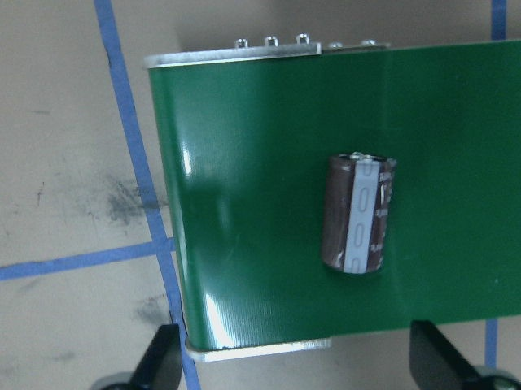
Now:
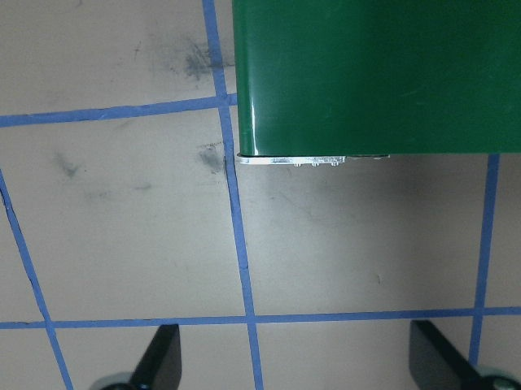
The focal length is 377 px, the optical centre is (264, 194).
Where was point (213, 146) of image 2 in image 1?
[154, 300]
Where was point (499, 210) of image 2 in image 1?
[498, 336]
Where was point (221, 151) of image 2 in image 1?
[164, 305]
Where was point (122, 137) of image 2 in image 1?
[29, 300]
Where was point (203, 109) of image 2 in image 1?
[137, 257]
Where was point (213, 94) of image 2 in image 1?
[149, 239]
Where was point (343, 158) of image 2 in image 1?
[327, 341]
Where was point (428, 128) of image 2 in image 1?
[430, 297]
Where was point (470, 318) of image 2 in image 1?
out of view
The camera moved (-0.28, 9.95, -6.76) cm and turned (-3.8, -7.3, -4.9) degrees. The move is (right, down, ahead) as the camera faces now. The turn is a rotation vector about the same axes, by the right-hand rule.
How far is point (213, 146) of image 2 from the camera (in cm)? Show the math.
In image 1: (154, 300)
Lens distortion: small
Corrected for the turn = (154, 300) rotated by (3.8, 7.3, 4.9) degrees = (199, 264)
Shift in y = 264 − 146 = 118 px
Pixels from centre = 264 − 194 = 70 px
Depth = (focal length × move down − pixels from centre × move ahead) / shift = (377 × 9.95 − 70 × (-6.76)) / 118 = (3751.15 − (-473.2)) / 118 = 4224.35 / 118 = 35.8 cm
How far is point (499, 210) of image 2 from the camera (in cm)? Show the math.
In image 1: (498, 336)
Lens distortion: small
Corrected for the turn = (498, 336) rotated by (3.8, 7.3, 4.9) degrees = (550, 342)
Shift in y = 342 − 210 = 132 px
Pixels from centre = 342 − 194 = 148 px
Depth = (focal length × move down − pixels from centre × move ahead) / shift = (377 × 9.95 − 148 × (-6.76)) / 132 = (3751.15 − (-1000.48)) / 132 = 4751.63 / 132 = 36.0 cm
